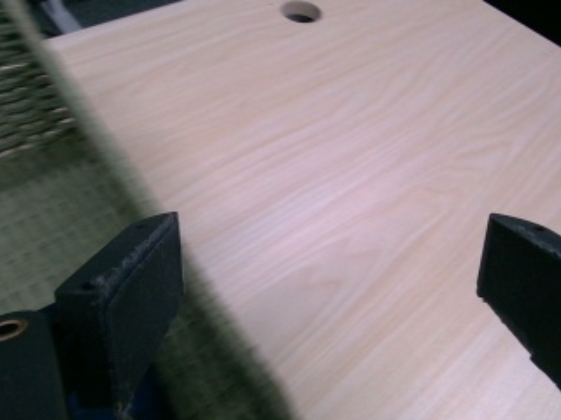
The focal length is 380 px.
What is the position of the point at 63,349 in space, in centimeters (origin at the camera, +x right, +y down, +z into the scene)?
(-3.7, 2.4, 6.6)

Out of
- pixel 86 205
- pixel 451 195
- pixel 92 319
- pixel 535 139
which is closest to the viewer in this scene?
pixel 92 319

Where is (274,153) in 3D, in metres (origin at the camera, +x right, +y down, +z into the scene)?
(-0.005, -0.049, 0.331)

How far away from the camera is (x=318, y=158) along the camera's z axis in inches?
13.05

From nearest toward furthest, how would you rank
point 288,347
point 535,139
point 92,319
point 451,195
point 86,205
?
point 92,319 → point 288,347 → point 86,205 → point 451,195 → point 535,139

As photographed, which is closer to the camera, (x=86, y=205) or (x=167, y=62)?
(x=86, y=205)

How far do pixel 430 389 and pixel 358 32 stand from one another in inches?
15.26

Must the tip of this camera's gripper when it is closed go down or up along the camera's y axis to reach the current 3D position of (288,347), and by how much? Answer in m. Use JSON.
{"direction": "down", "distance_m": 0.081}

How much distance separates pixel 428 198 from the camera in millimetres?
318

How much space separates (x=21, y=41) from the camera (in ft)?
0.804

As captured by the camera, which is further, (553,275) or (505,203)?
(505,203)

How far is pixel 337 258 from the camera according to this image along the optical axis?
0.924 ft

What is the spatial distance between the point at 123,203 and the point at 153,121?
0.308ft

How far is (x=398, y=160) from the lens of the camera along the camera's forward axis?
1.112 ft

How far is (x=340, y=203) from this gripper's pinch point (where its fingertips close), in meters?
0.198

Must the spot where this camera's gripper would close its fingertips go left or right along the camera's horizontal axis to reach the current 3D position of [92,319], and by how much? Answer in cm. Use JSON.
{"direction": "left", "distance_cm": 4.6}

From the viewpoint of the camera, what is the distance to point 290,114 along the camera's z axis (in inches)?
14.10

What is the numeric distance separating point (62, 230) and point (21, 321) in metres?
0.231

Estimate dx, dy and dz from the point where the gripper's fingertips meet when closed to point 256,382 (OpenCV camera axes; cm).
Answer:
(-2.3, 4.9, 1.2)

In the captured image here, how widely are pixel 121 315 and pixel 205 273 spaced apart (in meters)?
0.202

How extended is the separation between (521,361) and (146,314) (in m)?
0.271

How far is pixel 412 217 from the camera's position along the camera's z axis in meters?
0.307

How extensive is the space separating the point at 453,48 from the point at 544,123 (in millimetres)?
139

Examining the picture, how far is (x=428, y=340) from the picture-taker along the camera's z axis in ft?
0.833

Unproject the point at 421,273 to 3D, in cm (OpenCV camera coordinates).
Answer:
(10.6, 4.8, 28.0)

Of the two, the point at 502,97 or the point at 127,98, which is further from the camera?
the point at 502,97

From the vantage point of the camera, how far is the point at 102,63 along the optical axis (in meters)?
0.378
